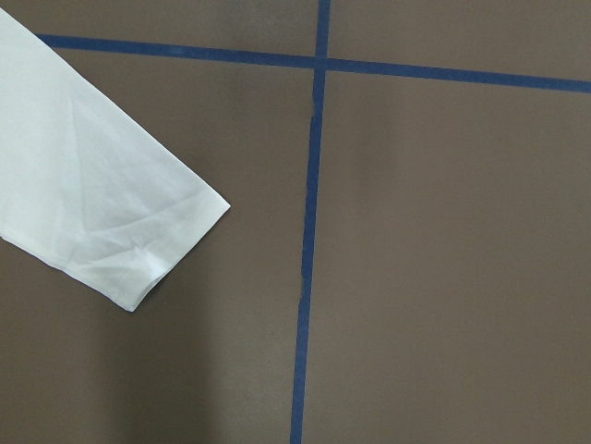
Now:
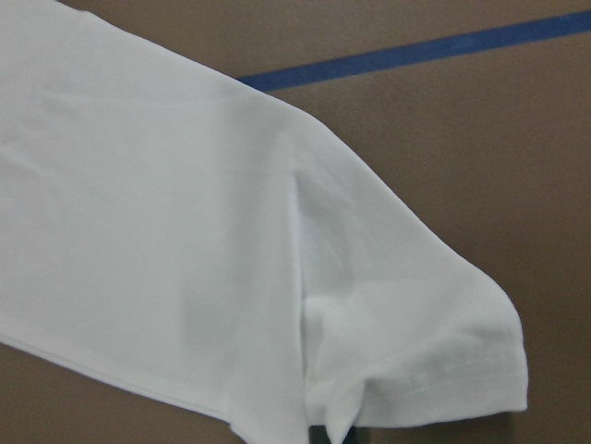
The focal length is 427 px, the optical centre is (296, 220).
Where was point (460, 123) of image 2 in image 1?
[165, 94]
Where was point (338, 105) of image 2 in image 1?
[99, 66]
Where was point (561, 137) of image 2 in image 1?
[214, 115]
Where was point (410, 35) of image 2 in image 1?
[149, 35]
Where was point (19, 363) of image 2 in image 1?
out of view
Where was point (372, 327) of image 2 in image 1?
[89, 193]
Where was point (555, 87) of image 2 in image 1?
[218, 87]
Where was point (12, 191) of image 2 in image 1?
out of view
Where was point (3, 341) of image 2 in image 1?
out of view
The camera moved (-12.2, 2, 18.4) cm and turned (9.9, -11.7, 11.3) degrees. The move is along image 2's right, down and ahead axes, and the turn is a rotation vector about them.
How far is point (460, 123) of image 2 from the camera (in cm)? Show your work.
Same point in image 1: (165, 94)
Lens distortion: small
Corrected for the turn = (165, 94) rotated by (-9.9, 11.7, -11.3) degrees = (245, 192)
Disparity in x = 245 - 460 = -215 px
Pixels from centre = 245 - 296 = -51 px
Depth = (focal length * move right - pixels from centre * move ahead) / disparity = (427 * (-12.2) - (-51) * 18.4) / (-215) = (-5209.4 - (-938.4)) / (-215) = -4271 / (-215) = 19.9 cm
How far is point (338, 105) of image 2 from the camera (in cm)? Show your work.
Same point in image 1: (99, 66)
Lens distortion: small
Corrected for the turn = (99, 66) rotated by (-9.9, 11.7, -11.3) degrees = (186, 181)
Disparity in x = 186 - 338 = -152 px
Pixels from centre = 186 - 296 = -110 px
Depth = (focal length * move right - pixels from centre * move ahead) / disparity = (427 * (-12.2) - (-110) * 18.4) / (-152) = (-5209.4 - (-2024)) / (-152) = -3185.4 / (-152) = 21.0 cm
